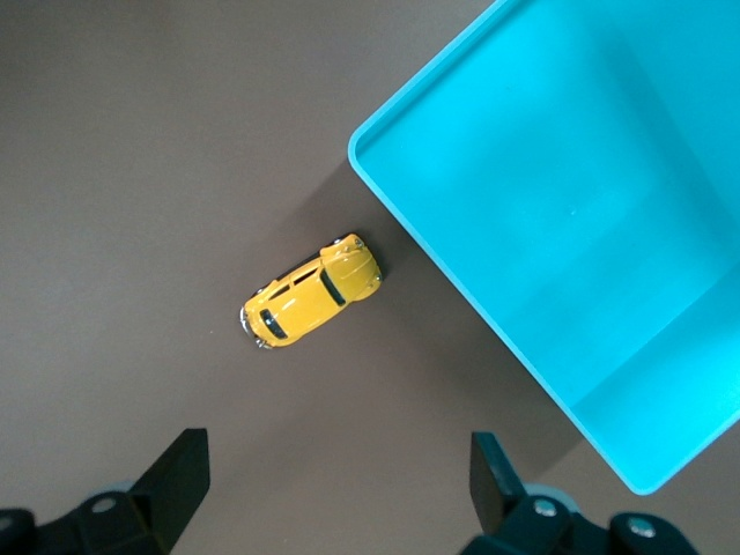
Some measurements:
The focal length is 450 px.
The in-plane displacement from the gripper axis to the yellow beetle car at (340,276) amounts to 1.1 cm left and 4.3 cm up.
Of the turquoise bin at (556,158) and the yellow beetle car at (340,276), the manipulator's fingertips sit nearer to the yellow beetle car.
